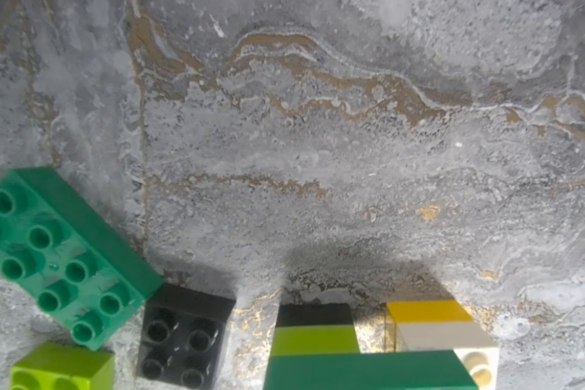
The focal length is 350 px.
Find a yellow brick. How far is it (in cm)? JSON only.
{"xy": [445, 311], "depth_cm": 13.8}
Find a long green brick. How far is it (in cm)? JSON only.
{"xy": [35, 228], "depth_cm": 11.6}
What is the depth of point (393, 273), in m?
0.141
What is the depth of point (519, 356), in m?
0.151
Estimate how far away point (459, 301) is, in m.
0.144
